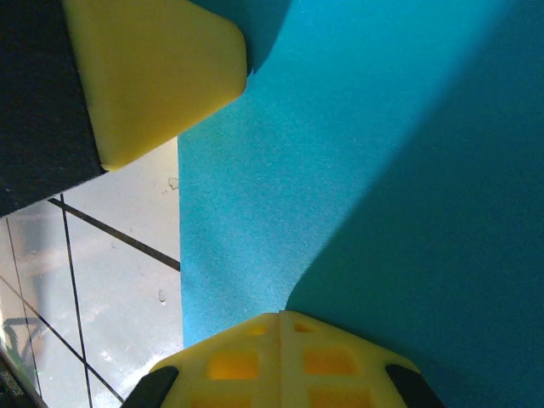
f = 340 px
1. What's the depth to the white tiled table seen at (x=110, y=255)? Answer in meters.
0.150 meters.
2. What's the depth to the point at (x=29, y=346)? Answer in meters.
0.277 meters.
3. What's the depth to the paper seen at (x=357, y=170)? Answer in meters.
0.071 meters.
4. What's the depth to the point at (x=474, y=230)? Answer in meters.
0.060 meters.
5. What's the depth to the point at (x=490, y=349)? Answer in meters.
0.063 meters.
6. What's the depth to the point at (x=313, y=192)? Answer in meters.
0.079 meters.
